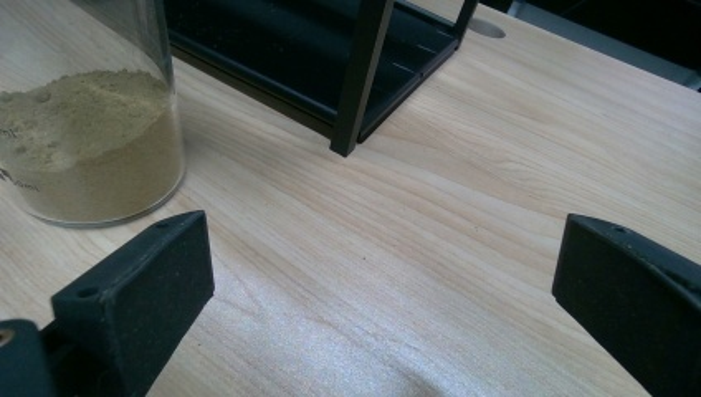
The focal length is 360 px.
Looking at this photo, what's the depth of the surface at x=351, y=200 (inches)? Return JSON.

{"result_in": 3.8}

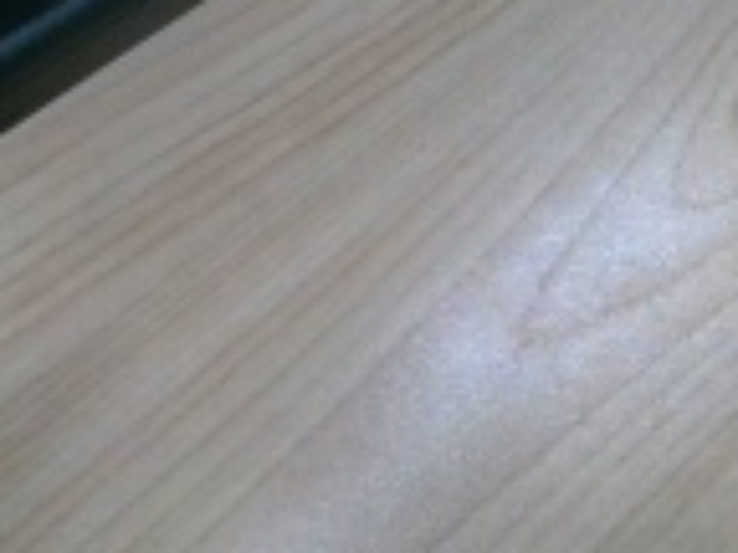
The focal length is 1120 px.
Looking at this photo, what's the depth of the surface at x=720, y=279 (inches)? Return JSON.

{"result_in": 7.9}

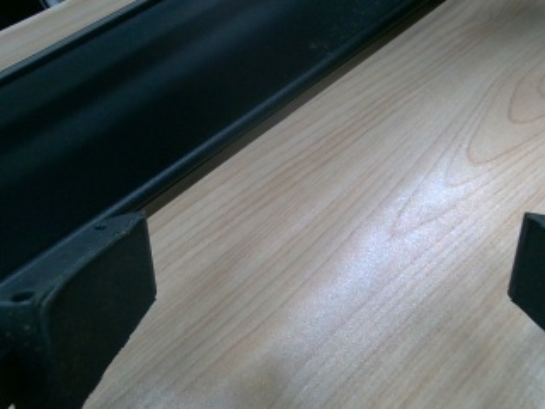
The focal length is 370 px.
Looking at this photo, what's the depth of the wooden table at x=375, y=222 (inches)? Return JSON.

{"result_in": 7.3}

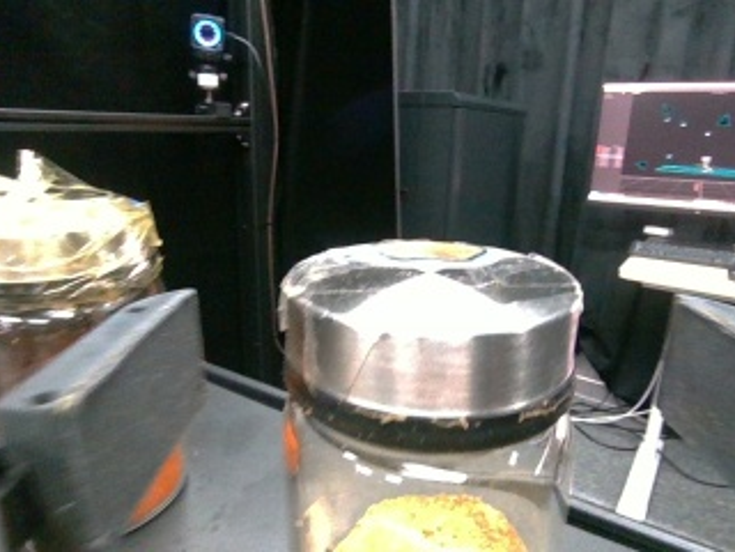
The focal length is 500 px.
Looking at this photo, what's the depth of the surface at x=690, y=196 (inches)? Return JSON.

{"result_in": 63.4}

